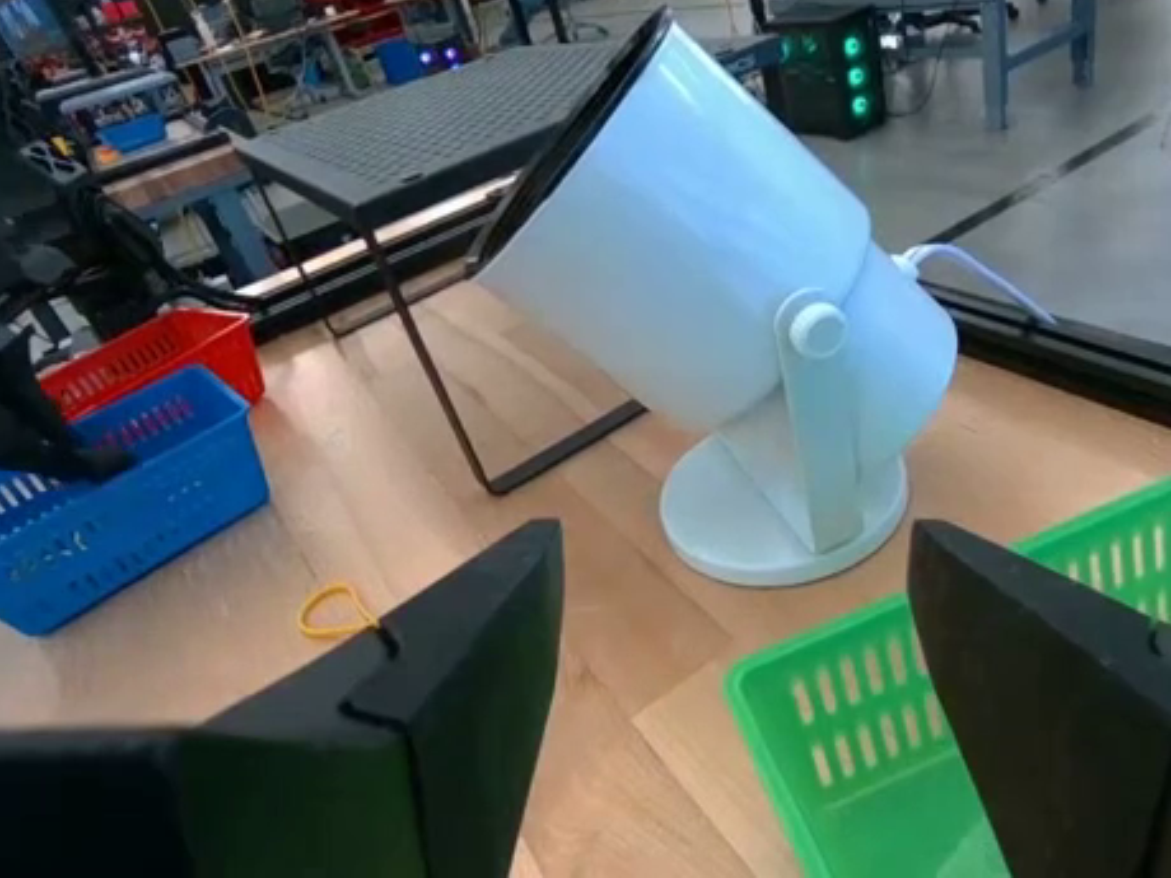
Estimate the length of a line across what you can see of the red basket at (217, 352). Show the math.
Actual size ≈ 14.0 cm
Edge pixels: (53, 371), (256, 353)
Apparent size = √((256 − 53)² + (371 − 353)²) = 204 px
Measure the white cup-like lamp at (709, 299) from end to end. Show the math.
Actual size ≈ 19.8 cm
Edge pixels: (570, 117), (890, 536)
Apparent size = √((890 − 570)² + (536 − 117)²) = 527 px
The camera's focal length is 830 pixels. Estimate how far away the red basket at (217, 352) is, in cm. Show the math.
Distance = focal length × actual size / apparent size = 830 × 14.0 / 204 = 57.0 cm
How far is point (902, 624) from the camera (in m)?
0.218
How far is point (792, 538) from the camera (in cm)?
31.8
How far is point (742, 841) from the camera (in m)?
0.235
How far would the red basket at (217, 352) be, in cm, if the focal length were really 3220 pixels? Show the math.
Distance = focal length × actual size / apparent size = 3220 × 14.0 / 204 = 221.0 cm
